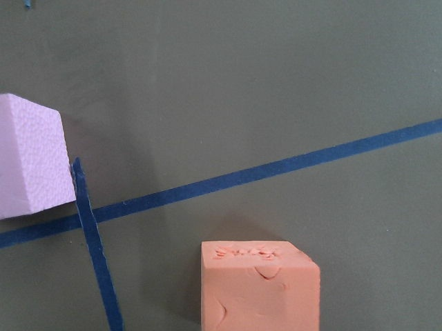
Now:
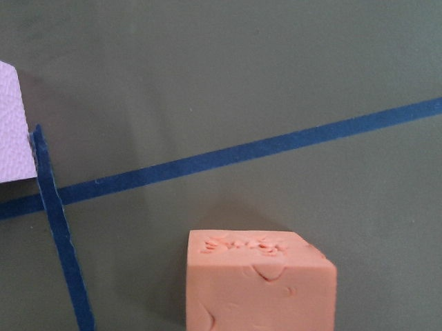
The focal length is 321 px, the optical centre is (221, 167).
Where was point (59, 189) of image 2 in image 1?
[93, 210]
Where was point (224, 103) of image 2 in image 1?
[228, 137]
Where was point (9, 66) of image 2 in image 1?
[55, 111]
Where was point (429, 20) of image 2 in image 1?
[394, 65]
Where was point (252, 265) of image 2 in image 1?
[254, 267]
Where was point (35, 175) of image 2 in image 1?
[75, 199]
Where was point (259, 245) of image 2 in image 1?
[259, 252]
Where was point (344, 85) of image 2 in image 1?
[326, 119]
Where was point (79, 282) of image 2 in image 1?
[110, 287]
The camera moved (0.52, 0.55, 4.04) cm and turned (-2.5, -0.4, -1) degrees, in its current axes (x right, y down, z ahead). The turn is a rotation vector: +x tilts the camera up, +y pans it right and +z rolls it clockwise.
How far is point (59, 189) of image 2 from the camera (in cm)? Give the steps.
Same point in image 1: (93, 210)
Lens distortion: small
Without the rotation = (93, 210) rotated by (2.5, 0.4, 1) degrees = (96, 194)
Shift in x = 96 - 59 = 37 px
Pixels from centre = 96 - 221 = -125 px
Depth = (focal length * move right - pixels from centre * move ahead) / shift = (321 * 0.52 - (-125) * 4.04) / 37 = (166.92 - (-505)) / 37 = 671.92 / 37 = 18.2 cm
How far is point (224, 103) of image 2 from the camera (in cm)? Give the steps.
Same point in image 1: (228, 137)
Lens distortion: small
Without the rotation = (228, 137) rotated by (2.5, 0.4, 1) degrees = (231, 123)
Shift in y = 123 - 103 = 20 px
Pixels from centre = 123 - 167 = -44 px
Depth = (focal length * move down - pixels from centre * move ahead) / shift = (321 * 0.55 - (-44) * 4.04) / 20 = (176.55 - (-177.76)) / 20 = 354.31 / 20 = 17.7 cm
